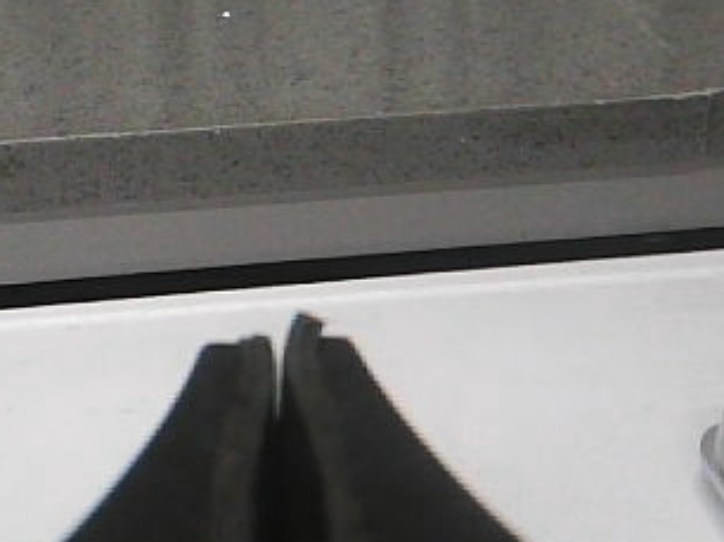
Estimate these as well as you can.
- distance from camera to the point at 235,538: 8.3 cm
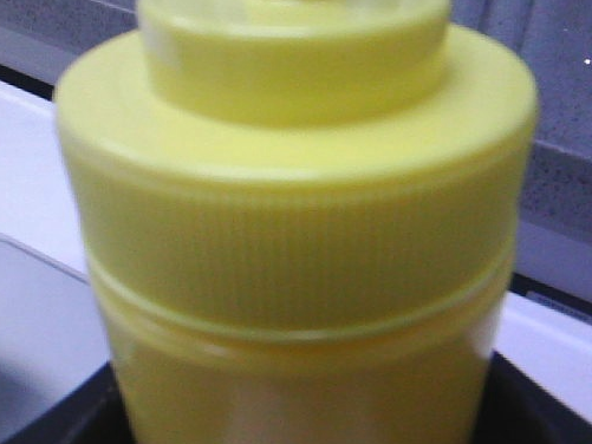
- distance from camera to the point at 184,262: 6.0 cm
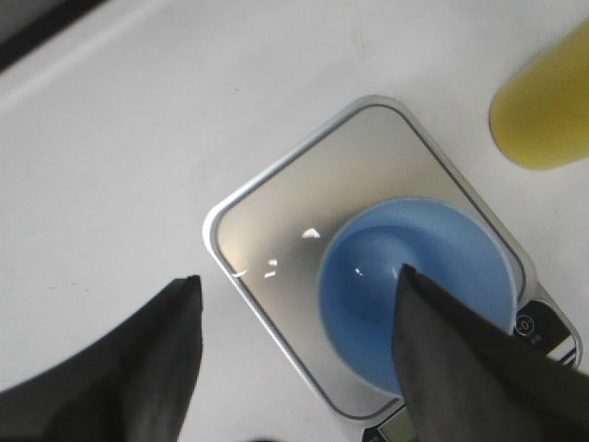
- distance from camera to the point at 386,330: 23.7 cm
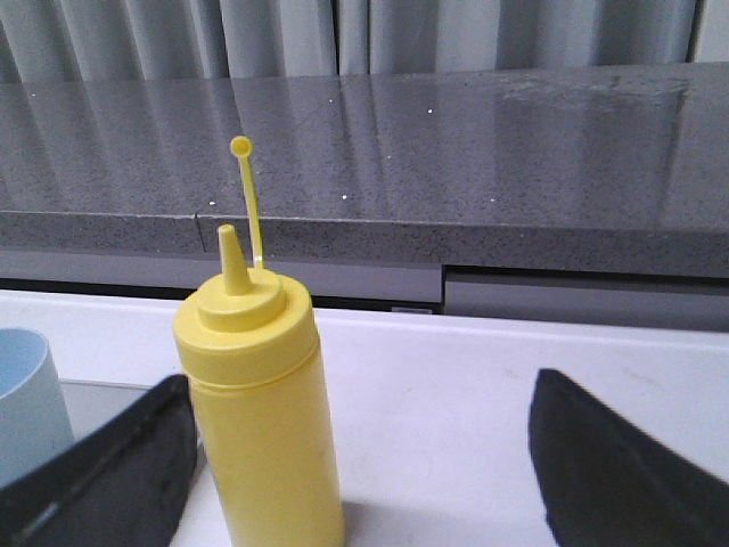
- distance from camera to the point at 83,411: 37.9 cm
